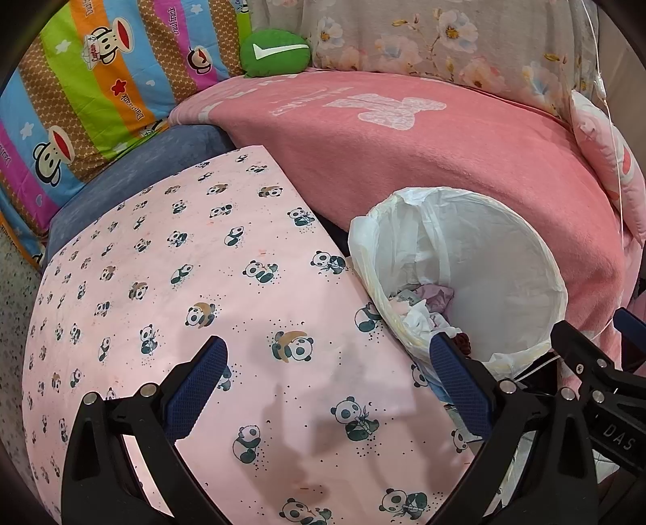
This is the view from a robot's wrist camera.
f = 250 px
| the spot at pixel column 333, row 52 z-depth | 33 in. |
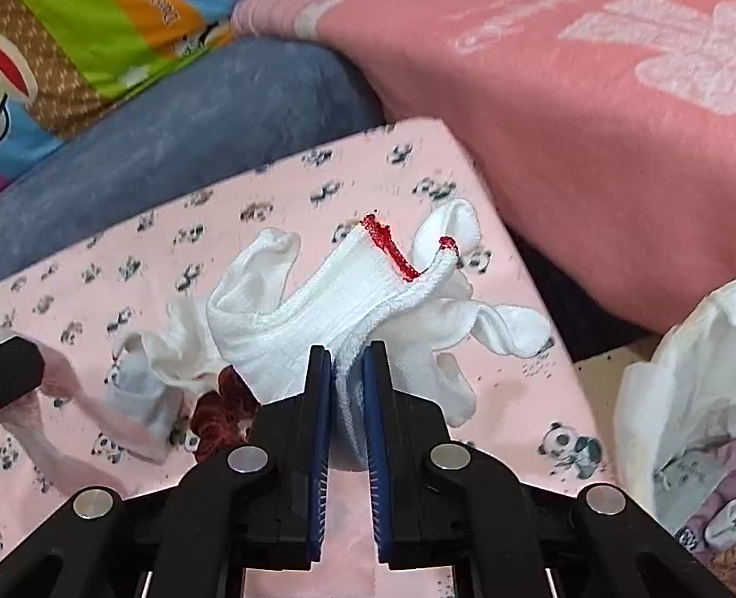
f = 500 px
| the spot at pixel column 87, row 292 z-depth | 19 in. |
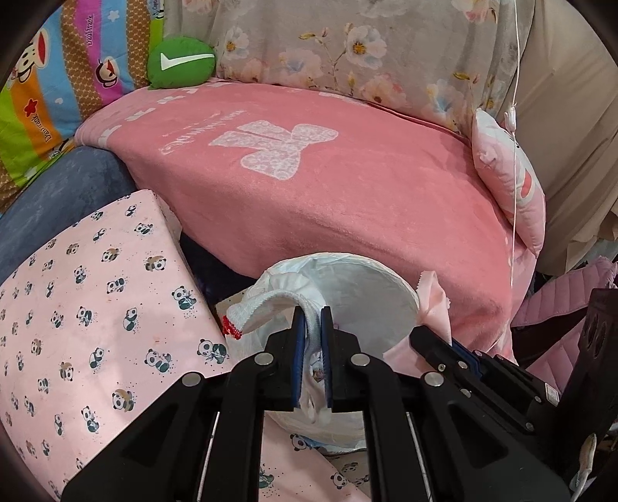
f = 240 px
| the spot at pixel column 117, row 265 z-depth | 11 in. |
